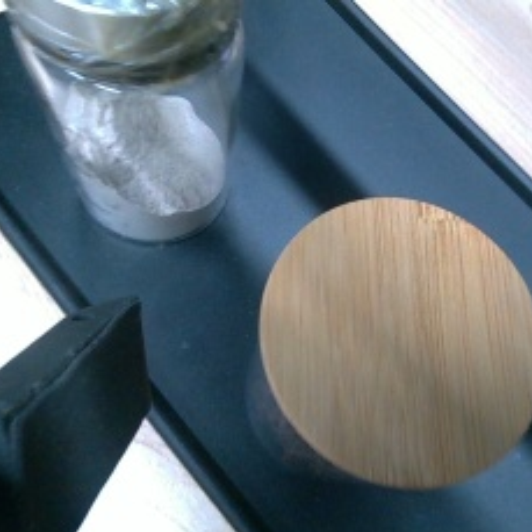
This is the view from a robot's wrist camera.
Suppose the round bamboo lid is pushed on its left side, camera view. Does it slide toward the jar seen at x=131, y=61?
no

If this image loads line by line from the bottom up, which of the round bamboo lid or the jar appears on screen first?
the round bamboo lid

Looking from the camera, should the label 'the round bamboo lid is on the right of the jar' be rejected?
no

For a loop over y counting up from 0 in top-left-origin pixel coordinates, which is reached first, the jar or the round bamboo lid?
the jar

